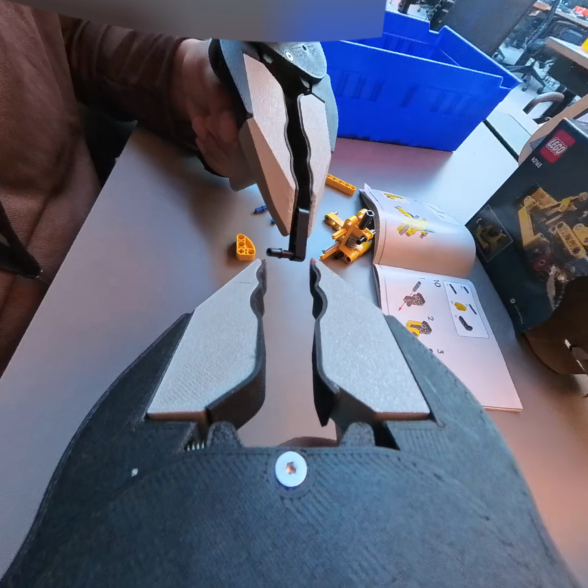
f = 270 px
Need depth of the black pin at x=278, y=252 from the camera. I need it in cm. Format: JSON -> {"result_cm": 15.4}
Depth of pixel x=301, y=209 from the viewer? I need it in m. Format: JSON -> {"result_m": 0.150}
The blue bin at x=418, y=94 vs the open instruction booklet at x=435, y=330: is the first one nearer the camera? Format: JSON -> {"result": false}
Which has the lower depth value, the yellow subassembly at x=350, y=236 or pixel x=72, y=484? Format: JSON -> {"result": "pixel x=72, y=484"}
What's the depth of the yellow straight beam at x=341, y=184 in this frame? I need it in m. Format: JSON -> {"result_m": 0.298}
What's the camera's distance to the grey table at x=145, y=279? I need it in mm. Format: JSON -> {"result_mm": 193}
